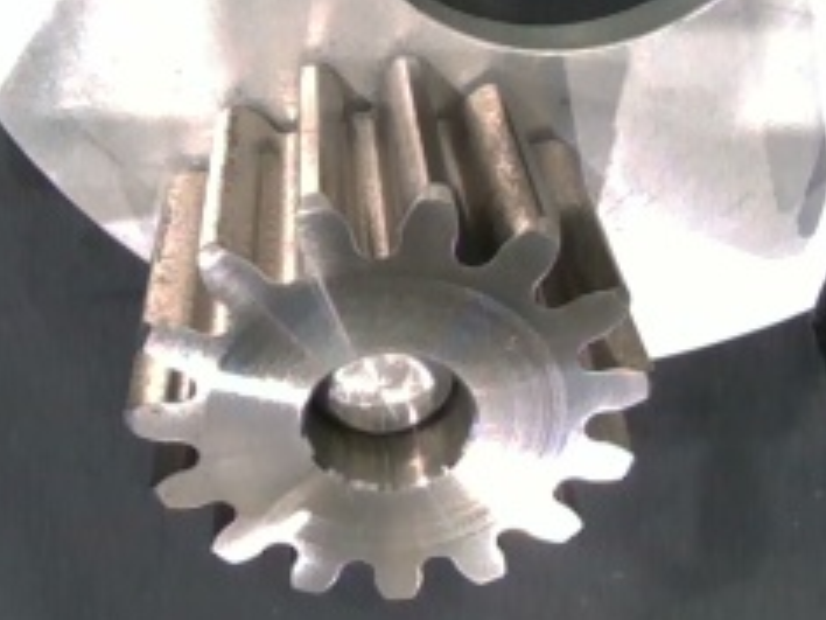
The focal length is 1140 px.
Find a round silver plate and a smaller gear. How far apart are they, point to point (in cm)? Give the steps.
Round silver plate: at (813, 103), depth ≈ 12.7 cm
Smaller gear: at (386, 369), depth ≈ 11.3 cm
Offset across the image ≈ 5.7 cm
Depth offset = 12.7 − 11.3 = 1.4 cm
Straight-line distance = √(offset across the image² + depth offset²) = √(5.7² + 1.4²) = 5.9 cm
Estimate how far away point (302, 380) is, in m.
0.106
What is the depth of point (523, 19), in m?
0.128
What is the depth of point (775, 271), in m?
0.138
